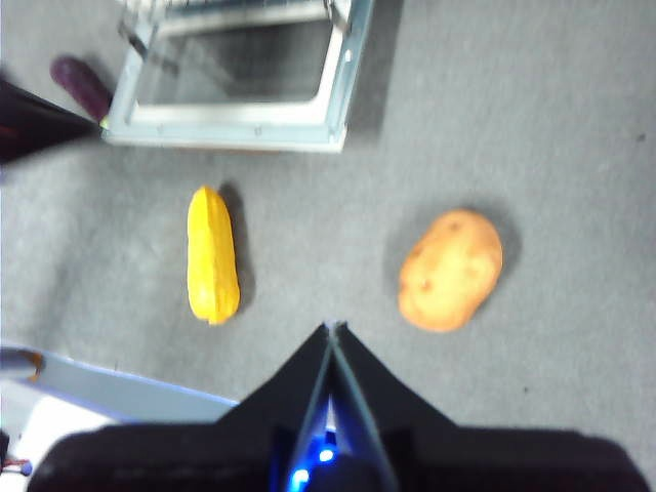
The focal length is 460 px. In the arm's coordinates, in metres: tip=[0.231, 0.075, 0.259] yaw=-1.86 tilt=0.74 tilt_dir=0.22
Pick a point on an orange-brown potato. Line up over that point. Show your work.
Orange-brown potato: pixel (452, 269)
Going straight down, the gripper lands at: (465, 356)
Gap right in the picture ~ 0.004 m
Gap up in the picture ~ 0.057 m
Picture right, in the arm's axes = (cos(yaw), sin(yaw)) = (cos(-1.86), sin(-1.86)) = (-0.285, -0.958)
Picture up, in the arm's axes = (-sin(yaw), cos(yaw)) = (0.958, -0.285)
Move = gap right * picture right + gap up * picture up = 0.004 * (-0.285, -0.958) + 0.057 * (0.958, -0.285) = (0.053, -0.020) m
New position = tip + move = (0.231, 0.075) + (0.053, -0.020) = (0.284, 0.055) m
Length of the move = sqrt(0.053**2 + (-0.020)**2) = 0.057 m
Lined up before the move (within 0.02 m)? 0.057 >= 0.02, so no
